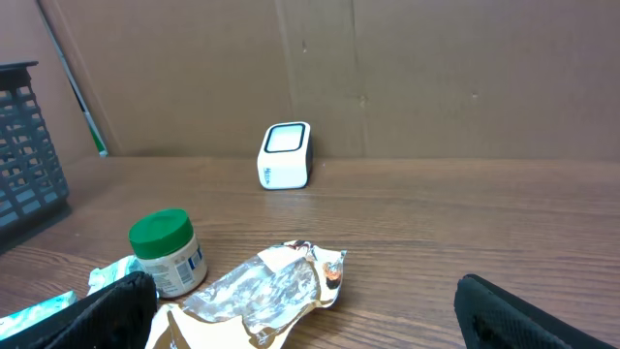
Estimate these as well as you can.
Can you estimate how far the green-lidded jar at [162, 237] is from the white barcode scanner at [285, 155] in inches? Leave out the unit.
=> 10.6
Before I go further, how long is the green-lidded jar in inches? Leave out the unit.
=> 3.9
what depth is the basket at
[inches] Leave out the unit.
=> 21.1
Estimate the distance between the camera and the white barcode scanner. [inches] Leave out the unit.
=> 21.7
